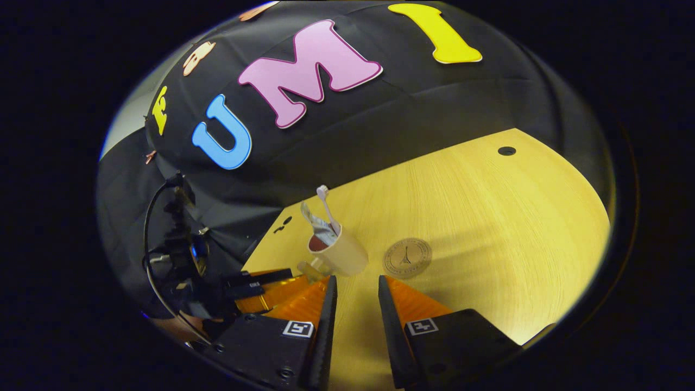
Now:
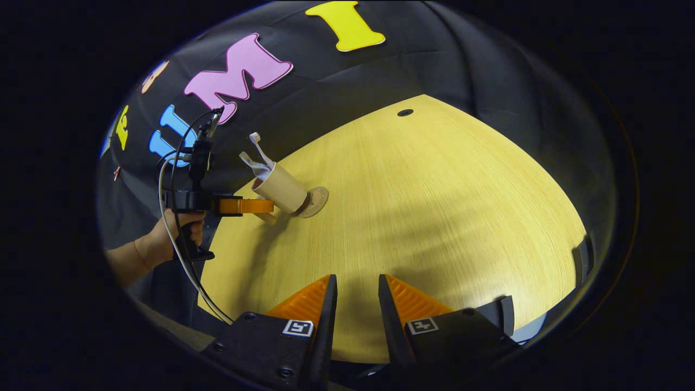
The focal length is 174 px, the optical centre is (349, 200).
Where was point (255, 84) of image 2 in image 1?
[333, 84]
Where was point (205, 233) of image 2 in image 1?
[242, 242]
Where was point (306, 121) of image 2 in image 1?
[391, 141]
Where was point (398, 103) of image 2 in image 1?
[494, 136]
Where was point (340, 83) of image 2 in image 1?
[437, 101]
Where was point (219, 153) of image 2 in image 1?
[275, 163]
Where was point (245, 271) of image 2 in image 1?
hidden
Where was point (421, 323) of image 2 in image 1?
on the gripper
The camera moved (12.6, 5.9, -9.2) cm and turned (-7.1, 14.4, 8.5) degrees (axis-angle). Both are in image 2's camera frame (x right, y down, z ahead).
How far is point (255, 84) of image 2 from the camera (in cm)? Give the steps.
Same point in image 1: (333, 84)
Lens distortion: too large to triangulate
Depth by eye: about 39.1 cm
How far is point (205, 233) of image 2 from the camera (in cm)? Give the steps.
Same point in image 1: (242, 242)
Lens distortion: too large to triangulate
Depth by eye: about 88.0 cm
